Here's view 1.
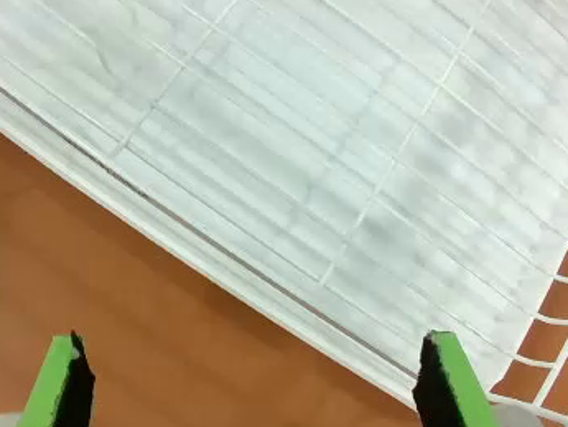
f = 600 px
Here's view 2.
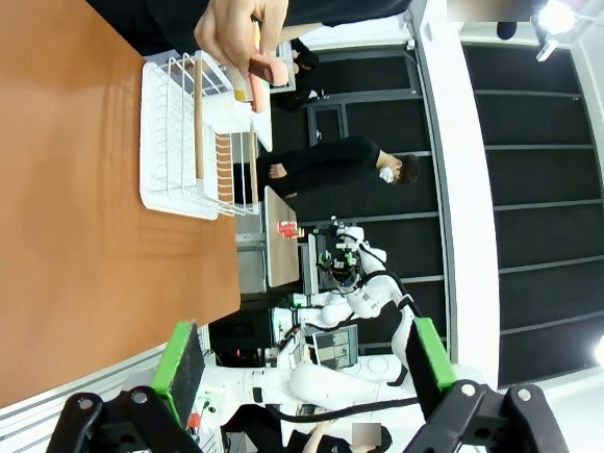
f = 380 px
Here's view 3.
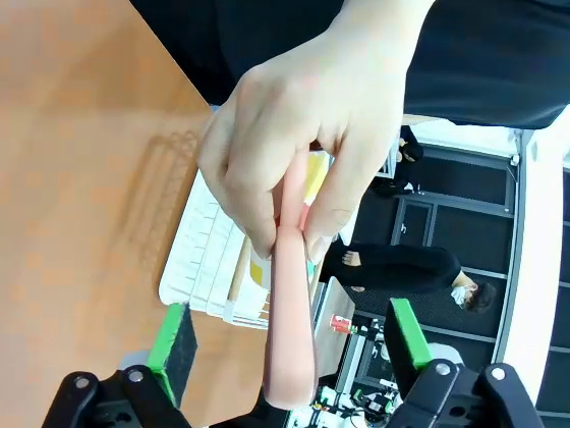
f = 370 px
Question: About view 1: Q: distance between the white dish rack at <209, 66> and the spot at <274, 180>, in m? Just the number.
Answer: 0.069

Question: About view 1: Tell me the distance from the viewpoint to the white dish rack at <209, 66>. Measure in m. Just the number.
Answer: 0.306

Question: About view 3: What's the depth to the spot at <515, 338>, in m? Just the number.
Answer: 3.898

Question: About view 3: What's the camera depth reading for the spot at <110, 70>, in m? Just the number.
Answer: 0.379

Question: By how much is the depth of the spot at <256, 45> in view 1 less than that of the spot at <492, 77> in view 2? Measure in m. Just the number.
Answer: 4.657

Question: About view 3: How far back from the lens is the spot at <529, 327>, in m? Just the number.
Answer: 3.886

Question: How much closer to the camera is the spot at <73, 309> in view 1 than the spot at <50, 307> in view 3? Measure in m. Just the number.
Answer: 0.071

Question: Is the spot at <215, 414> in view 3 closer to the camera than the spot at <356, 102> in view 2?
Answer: Yes.

